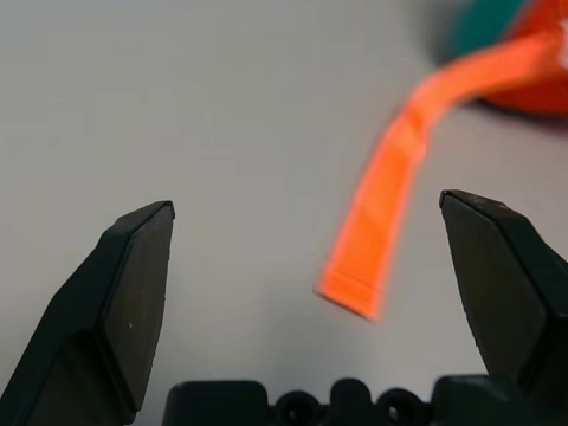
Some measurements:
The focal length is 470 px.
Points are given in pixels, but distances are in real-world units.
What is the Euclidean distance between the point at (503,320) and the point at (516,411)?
30 mm
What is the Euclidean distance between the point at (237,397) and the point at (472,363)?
183 mm
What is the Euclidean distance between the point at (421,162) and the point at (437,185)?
18 mm
